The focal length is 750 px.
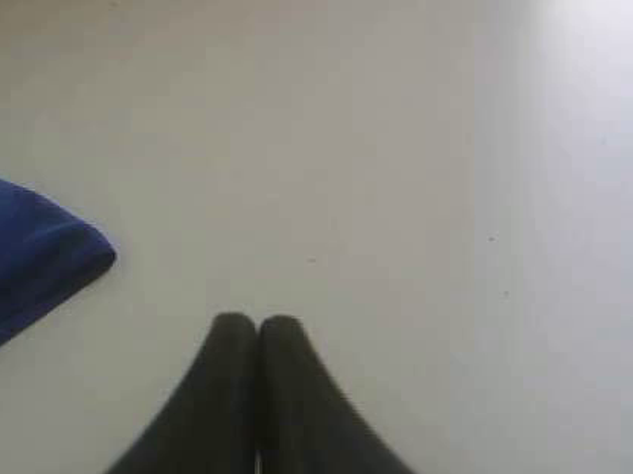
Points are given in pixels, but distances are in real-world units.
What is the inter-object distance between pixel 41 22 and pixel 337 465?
0.591 metres

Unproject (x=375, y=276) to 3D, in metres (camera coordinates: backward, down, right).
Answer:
(-0.358, 0.018, 0.028)

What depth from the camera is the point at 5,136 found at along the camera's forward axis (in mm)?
464

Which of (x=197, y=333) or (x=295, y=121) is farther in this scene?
(x=295, y=121)

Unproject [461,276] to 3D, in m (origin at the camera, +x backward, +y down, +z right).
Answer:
(-0.356, 0.018, 0.066)

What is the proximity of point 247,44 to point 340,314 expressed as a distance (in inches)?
10.61

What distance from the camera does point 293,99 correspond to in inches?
18.82

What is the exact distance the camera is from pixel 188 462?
77mm

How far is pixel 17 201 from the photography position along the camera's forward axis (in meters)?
0.384

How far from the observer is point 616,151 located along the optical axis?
42.1 cm

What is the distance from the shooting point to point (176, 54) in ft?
1.748

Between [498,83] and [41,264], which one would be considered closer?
[41,264]

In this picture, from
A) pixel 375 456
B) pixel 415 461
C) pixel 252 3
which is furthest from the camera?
pixel 252 3

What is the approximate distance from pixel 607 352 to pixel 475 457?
0.076 meters

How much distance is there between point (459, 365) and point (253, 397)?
0.237m

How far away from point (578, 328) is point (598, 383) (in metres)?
0.027

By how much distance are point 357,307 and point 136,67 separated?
0.275 m

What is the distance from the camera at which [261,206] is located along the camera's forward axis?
0.400 meters

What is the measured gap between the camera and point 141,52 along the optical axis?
538mm

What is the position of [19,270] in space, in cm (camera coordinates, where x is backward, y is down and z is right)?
(-35.2, 1.6, -14.2)

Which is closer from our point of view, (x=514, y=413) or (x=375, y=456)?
(x=375, y=456)

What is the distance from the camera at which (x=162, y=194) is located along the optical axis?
1.350 feet

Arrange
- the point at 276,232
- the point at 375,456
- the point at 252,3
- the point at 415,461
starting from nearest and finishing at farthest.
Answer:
the point at 375,456, the point at 415,461, the point at 276,232, the point at 252,3
